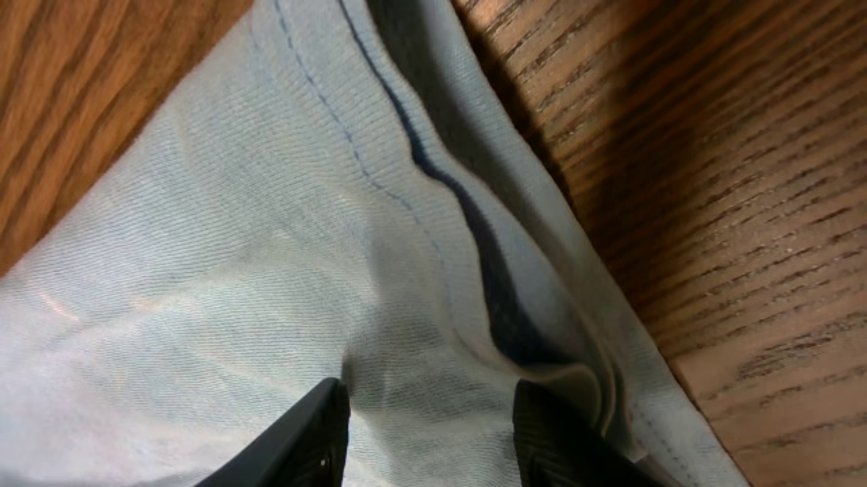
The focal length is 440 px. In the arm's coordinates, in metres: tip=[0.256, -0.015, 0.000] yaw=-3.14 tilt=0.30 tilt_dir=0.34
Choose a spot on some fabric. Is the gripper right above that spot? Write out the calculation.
Fabric: at (323, 230)
Where the gripper would land: (437, 378)
Gap right in the image ≈ -0.025 m
Gap up in the image ≈ 0.034 m
Image right, in the arm's axes = (cos(yaw), sin(yaw)) = (cos(-3.14), sin(-3.14)) = (-1.000, -0.002)
Image up, in the arm's axes = (-sin(yaw), cos(yaw)) = (0.002, -1.000)
Move = gap right * image right + gap up * image up = -0.025 * (-1.000, -0.002) + 0.034 * (0.002, -1.000) = (0.025, -0.034) m
Target = tip + move = (0.256, -0.015) + (0.025, -0.034) = (0.281, -0.049) m
Length of the move = sqrt(0.025^2 + (-0.034)^2) = 0.042 m
Lined up (within 0.02 m)? 0.042 >= 0.02, so no
